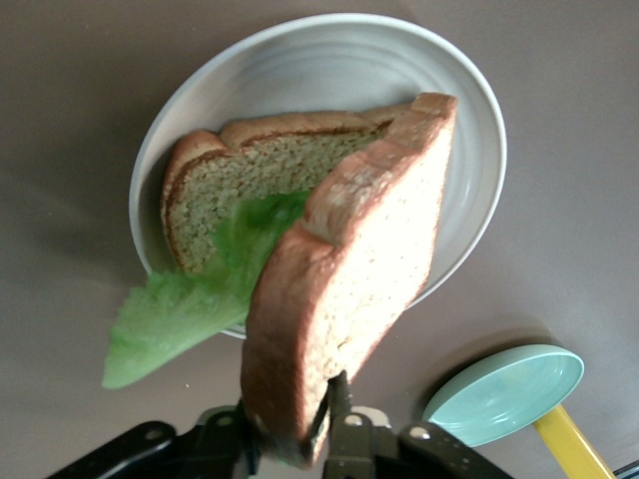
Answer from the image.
closest to cam between point (478, 248) and the top slice @ (349, 289)?
A: the top slice @ (349, 289)
B: point (478, 248)
=> A
Point (580, 163) further away than point (358, 465)?
A: No
B: Yes
=> B
In this picture, how far from the camera is point (458, 229)?
A: 25 centimeters
B: 51 centimeters
=> A
Measure the top slice @ (349, 289) to point (314, 43), straight line.
A: 7 centimeters
B: 11 centimeters
=> B
please estimate depth for point (273, 222)
A: 26 centimeters
B: 51 centimeters
C: 19 centimeters
D: 36 centimeters
=> C
Point (209, 16) is how far from the camera?
A: 16 centimeters
B: 7 centimeters
C: 24 centimeters
D: 10 centimeters
=> A
